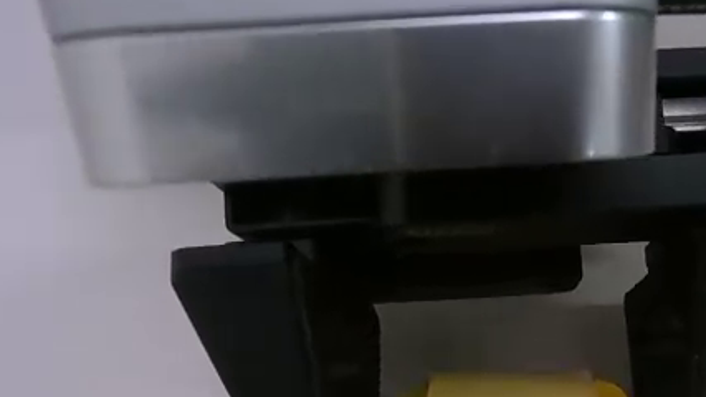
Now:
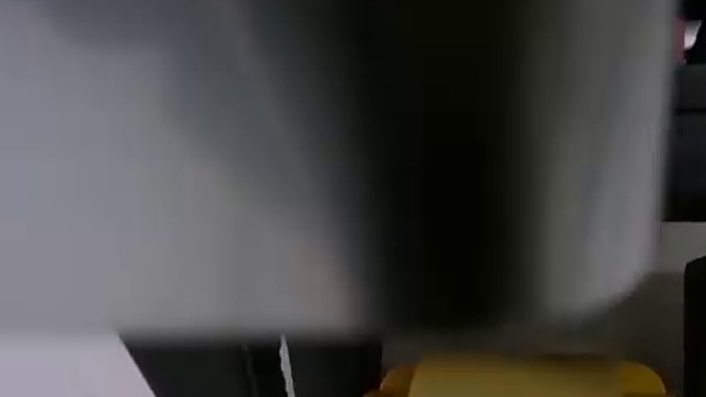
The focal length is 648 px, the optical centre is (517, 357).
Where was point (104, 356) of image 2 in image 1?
[99, 386]
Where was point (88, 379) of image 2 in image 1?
out of view
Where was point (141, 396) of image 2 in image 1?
out of view
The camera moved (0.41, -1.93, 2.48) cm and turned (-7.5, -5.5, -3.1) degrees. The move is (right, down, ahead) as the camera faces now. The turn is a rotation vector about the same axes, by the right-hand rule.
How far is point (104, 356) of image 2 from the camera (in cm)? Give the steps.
Same point in image 1: (99, 386)
Lens distortion: small
With the camera's turn undone = (99, 386) rotated by (7.5, 5.5, 3.1) degrees = (182, 282)
Shift in x = 182 − 104 = 78 px
Pixels from centre = 182 − 517 = -335 px
Depth = (focal length × move right − pixels from centre × move ahead) ÷ shift = (648 × 0.41 − (-335) × 2.48) ÷ 78 = (265.68 − (-830.8)) ÷ 78 = 1096.48 ÷ 78 = 14.1 cm
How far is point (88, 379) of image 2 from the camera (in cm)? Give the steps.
Same point in image 1: out of view, so can't triangulate
Depth by eye ≈ 14.2 cm
